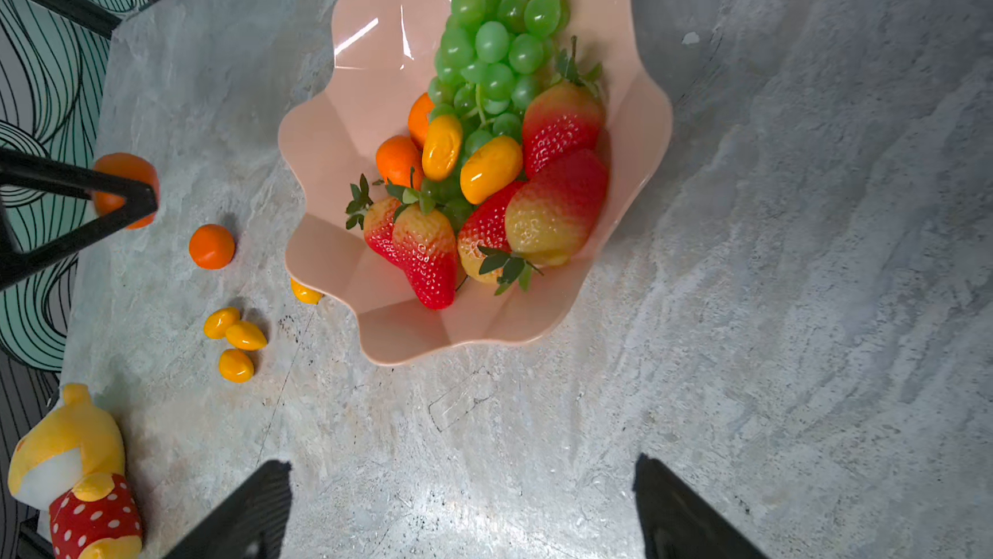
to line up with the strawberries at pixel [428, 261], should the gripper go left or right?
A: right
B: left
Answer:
B
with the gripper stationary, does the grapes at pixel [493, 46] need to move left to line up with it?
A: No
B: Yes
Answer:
B
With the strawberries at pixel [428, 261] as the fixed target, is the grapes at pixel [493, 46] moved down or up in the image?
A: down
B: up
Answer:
A
